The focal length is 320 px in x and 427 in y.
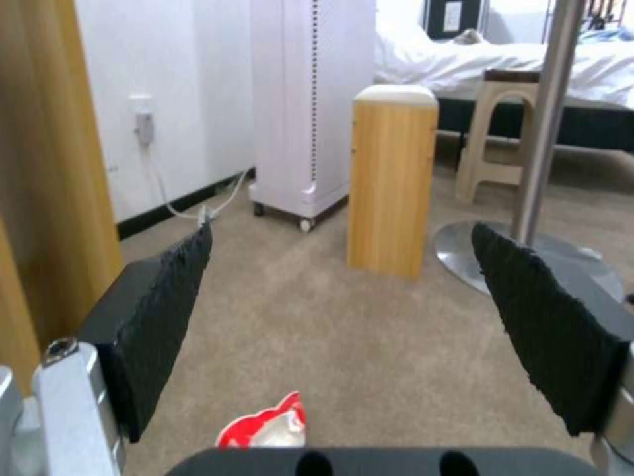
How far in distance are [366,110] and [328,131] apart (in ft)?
0.991

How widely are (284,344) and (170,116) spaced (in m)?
0.934

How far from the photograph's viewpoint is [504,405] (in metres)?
0.608

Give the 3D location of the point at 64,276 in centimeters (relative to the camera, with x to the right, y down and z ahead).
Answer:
(-39.7, 4.5, 49.6)

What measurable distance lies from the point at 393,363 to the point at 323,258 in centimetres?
42.2

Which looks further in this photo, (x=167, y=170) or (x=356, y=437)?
(x=167, y=170)

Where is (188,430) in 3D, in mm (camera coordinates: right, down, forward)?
(-228, 254, 560)

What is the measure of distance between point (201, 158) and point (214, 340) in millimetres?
883

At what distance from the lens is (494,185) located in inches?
69.63

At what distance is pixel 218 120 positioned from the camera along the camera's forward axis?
149.6cm

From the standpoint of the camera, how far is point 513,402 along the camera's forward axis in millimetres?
617

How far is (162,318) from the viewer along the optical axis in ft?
0.292

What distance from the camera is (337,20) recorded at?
1093 mm

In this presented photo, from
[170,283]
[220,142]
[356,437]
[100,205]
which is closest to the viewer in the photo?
[170,283]

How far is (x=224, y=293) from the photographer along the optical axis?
889 mm

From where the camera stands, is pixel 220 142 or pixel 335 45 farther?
pixel 220 142

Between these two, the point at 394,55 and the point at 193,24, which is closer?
the point at 193,24

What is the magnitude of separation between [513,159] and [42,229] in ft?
5.890

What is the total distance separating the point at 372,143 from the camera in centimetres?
89.8

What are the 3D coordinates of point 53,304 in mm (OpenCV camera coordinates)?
(-441, 84, 529)

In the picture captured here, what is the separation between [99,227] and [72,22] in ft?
0.636

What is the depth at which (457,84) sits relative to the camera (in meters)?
1.900

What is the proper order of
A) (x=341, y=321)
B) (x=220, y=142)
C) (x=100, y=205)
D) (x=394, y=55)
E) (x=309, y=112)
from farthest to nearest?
1. (x=394, y=55)
2. (x=220, y=142)
3. (x=309, y=112)
4. (x=341, y=321)
5. (x=100, y=205)
